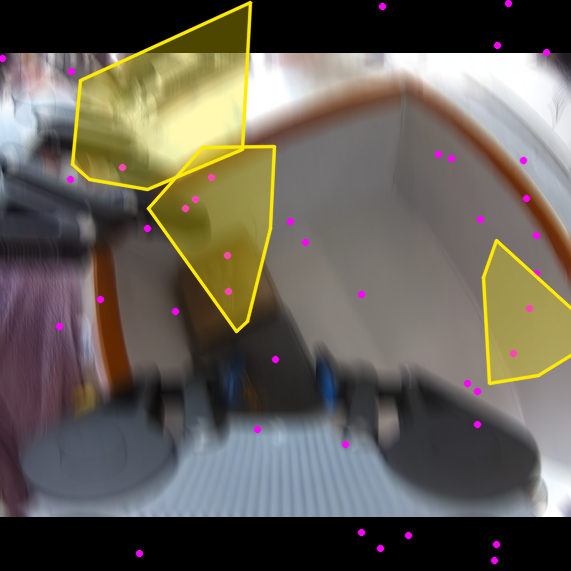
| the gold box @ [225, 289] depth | 17.3 cm |
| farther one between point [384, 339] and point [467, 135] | point [384, 339] |
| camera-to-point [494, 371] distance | 15.1 cm |
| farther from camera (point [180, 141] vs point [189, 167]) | point [180, 141] |
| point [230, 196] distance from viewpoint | 15.5 cm |
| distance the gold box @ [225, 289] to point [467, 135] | 17.1 cm |
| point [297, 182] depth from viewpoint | 17.1 cm |
